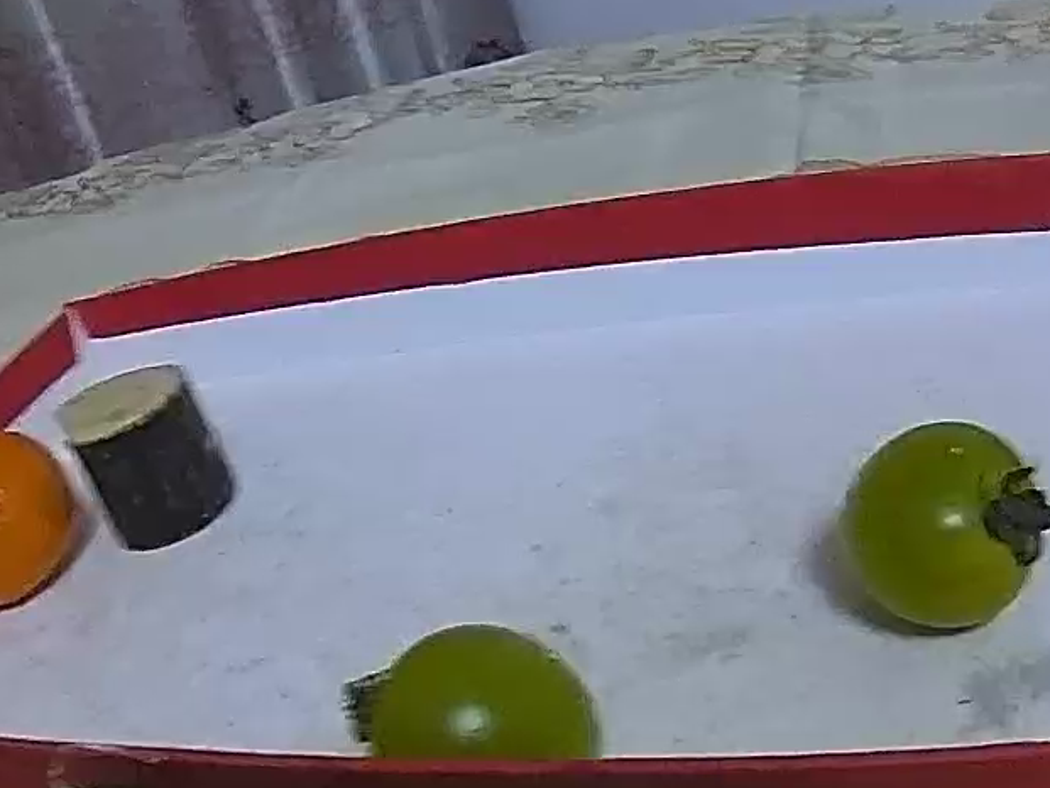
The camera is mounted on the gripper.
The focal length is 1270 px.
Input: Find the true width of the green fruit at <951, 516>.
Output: 3.3 cm
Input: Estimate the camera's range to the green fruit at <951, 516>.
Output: 19.7 cm
